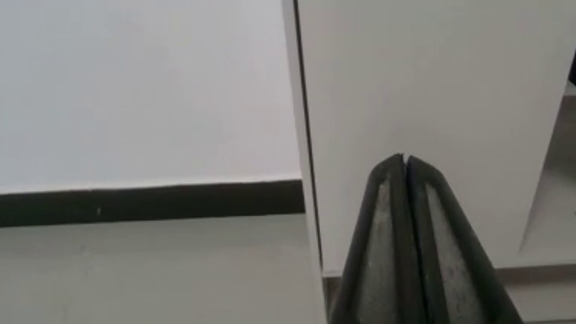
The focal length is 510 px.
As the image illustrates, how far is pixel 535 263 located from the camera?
50.7cm

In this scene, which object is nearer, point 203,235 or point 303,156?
point 303,156

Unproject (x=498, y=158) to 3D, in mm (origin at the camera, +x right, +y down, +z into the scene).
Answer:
(179, -4, 417)

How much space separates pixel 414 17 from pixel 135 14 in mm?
372

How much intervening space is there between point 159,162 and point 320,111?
39.8cm

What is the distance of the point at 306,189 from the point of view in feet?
1.42

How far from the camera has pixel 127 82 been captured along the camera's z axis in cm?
66.1

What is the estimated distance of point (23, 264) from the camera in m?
0.75

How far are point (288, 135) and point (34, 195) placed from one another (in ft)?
1.21

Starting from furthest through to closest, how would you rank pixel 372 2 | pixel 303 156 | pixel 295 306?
pixel 295 306 → pixel 303 156 → pixel 372 2

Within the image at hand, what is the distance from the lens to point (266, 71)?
64.0 cm

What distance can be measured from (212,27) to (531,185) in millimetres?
391

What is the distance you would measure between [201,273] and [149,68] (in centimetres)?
26.9

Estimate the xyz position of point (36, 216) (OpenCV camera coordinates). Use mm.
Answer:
(-356, 81, 789)

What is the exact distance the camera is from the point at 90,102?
2.235 feet

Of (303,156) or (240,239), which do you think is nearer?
(303,156)

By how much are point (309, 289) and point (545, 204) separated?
312 mm

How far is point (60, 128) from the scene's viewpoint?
70.8 cm

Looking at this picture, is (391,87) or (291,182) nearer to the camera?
(391,87)

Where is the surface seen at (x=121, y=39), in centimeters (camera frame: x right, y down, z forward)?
(-18.7, -13.9, 62.8)

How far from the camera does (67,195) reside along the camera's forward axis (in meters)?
0.77

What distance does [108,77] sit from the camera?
2.160ft

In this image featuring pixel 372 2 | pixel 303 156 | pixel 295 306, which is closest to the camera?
pixel 372 2
